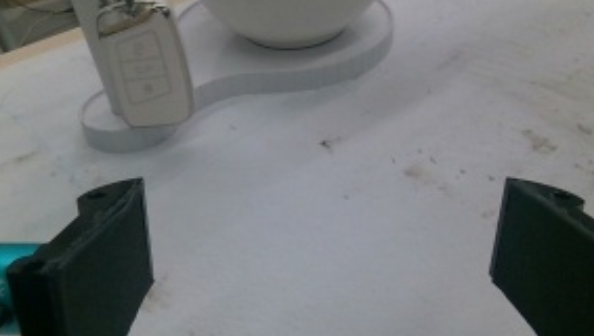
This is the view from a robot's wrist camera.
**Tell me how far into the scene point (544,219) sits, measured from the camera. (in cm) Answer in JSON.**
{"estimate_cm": 9.0}

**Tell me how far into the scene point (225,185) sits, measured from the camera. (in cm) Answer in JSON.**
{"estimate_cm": 23.9}

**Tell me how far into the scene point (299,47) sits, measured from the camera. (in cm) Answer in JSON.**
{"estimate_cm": 32.3}

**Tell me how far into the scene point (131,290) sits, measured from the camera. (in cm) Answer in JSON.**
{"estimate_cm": 9.0}

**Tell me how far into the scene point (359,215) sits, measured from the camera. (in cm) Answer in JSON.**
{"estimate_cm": 22.0}

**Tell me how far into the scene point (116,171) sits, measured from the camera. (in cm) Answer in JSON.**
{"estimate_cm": 25.1}

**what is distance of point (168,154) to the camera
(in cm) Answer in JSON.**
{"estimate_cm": 26.1}

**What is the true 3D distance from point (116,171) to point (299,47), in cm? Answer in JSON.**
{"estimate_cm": 15.1}

